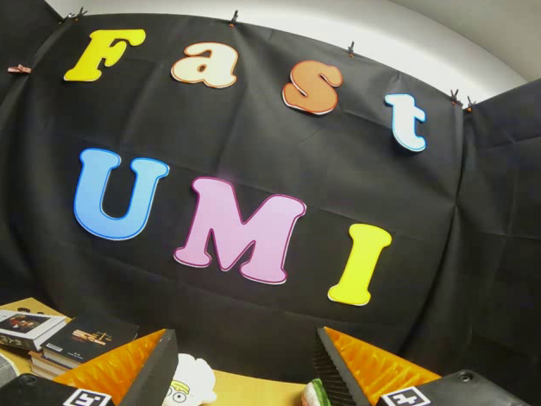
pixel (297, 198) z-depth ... 90.5 centimetres.
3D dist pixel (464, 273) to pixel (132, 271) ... 118.0 centimetres.
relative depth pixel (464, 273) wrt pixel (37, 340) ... 49.0 centimetres.
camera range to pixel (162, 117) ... 87.6 centimetres.
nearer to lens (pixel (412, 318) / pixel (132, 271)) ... Pixel (132, 271).
